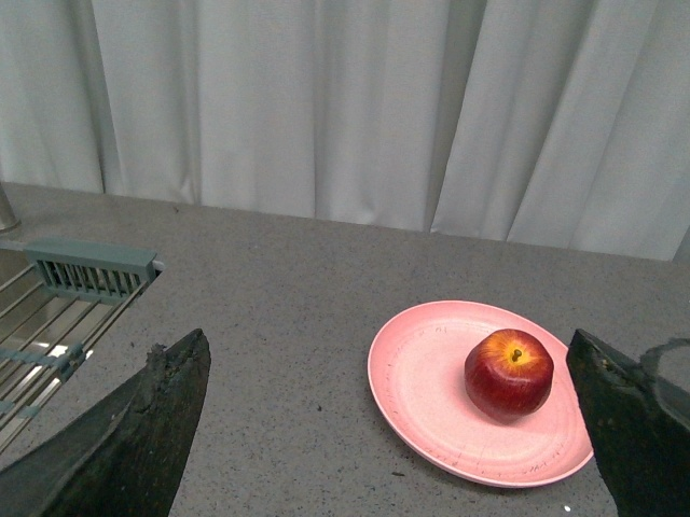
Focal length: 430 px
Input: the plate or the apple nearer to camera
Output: apple
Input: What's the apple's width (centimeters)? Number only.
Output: 8.3
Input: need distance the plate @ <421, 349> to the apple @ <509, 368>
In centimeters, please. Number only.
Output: 12.2
